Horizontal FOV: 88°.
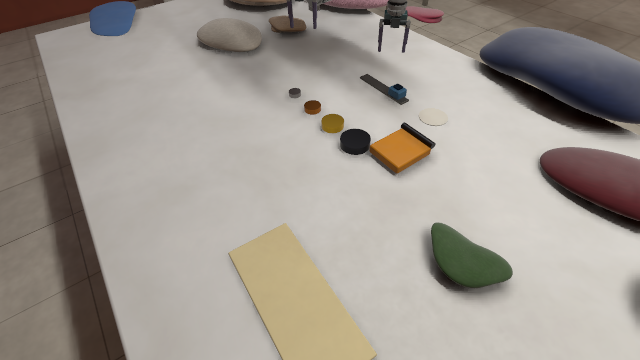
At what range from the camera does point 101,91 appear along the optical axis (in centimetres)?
149.0

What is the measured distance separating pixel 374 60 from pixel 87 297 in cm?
182.9

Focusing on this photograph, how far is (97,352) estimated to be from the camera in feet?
4.88

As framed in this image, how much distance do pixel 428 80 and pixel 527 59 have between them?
0.37 metres

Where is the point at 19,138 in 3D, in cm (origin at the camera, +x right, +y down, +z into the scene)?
(-227.3, -31.4, 252.8)

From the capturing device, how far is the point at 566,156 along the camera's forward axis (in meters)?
1.06

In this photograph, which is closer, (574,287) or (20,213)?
(574,287)

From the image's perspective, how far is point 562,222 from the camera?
0.95 meters

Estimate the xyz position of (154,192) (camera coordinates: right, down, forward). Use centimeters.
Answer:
(-53.2, 4.0, 107.4)

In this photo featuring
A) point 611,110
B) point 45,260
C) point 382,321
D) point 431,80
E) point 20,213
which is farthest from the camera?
point 20,213

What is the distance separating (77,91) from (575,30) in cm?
435.0

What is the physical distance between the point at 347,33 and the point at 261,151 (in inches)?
39.03

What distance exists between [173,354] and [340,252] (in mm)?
457

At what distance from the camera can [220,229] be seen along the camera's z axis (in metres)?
0.97

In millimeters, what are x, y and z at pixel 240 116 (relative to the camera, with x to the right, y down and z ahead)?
(-317, -253, 1333)

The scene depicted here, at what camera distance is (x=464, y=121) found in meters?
1.27

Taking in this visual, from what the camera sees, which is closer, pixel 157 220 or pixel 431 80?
pixel 157 220

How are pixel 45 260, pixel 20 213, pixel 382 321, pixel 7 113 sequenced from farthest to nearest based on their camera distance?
pixel 7 113 → pixel 20 213 → pixel 45 260 → pixel 382 321

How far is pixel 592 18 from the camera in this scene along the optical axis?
362.2cm

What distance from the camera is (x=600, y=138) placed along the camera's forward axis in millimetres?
1181

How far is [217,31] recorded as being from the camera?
1.71m

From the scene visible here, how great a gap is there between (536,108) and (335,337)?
3.844ft

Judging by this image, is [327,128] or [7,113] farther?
[7,113]
